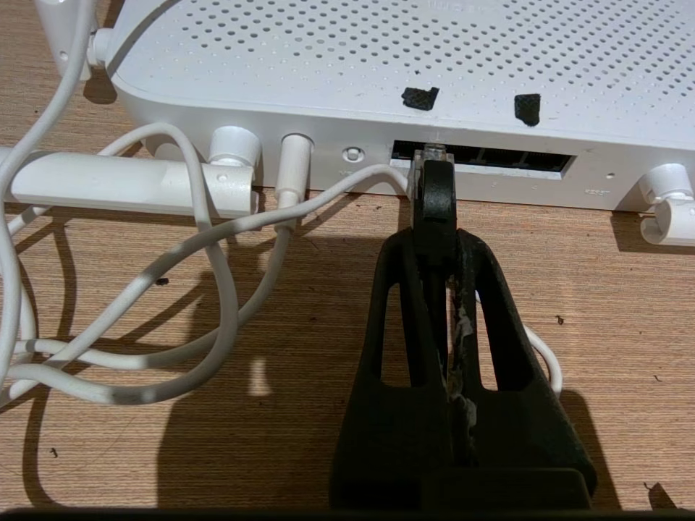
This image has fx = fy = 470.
The range from the camera to point (608, 396) is 123 mm.
A string stretched from point (608, 396) to point (540, 269) would measure 41 mm.
The segment joining the router near (435, 65) and point (305, 43) has a length of 37 mm.
From the lens, the router near (435, 65) is about 132 mm away.
The estimated depth of point (543, 128) from the camera is 124 mm.
Relative to the camera, point (563, 316) sits at a depth of 134 mm.
The distance from the camera to point (305, 43) is 134 mm.
